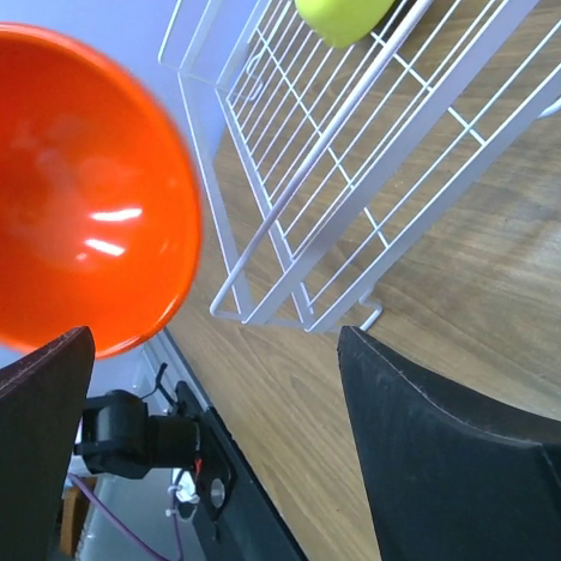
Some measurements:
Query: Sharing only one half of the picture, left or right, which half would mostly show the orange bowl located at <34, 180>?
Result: left
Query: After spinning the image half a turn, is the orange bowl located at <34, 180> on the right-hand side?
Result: yes
